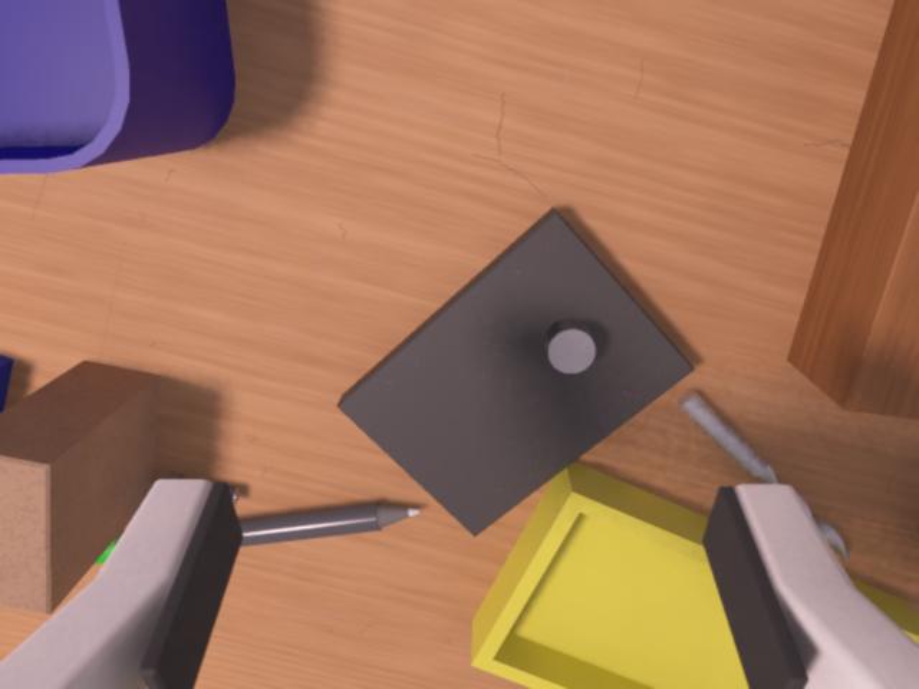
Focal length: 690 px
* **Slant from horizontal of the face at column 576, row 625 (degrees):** 0
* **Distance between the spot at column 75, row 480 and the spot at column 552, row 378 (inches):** 5.3
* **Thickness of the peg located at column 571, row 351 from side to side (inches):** 0.5
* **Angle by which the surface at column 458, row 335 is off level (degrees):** 0
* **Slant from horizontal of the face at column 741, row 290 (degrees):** 0
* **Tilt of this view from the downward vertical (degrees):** 20
